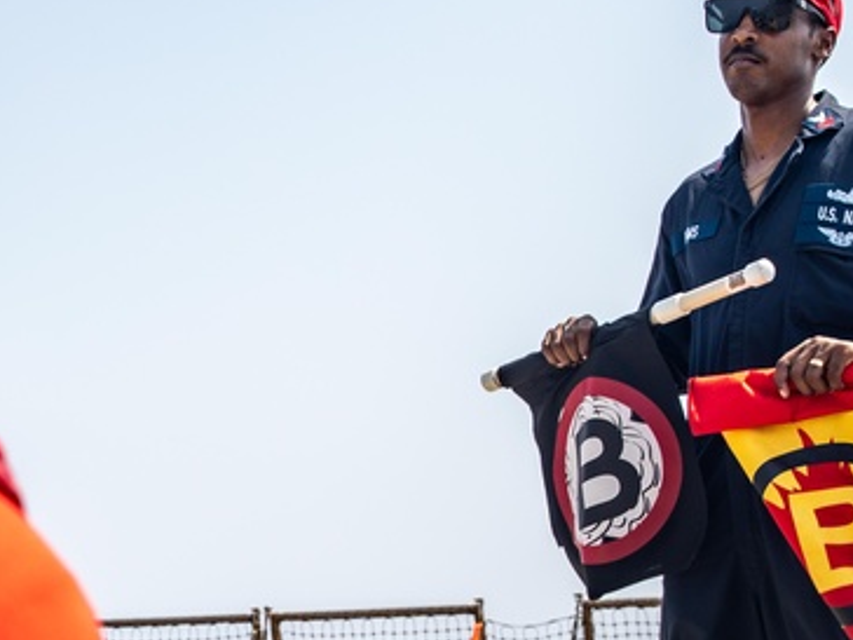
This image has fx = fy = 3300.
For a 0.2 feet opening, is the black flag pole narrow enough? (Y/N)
Y
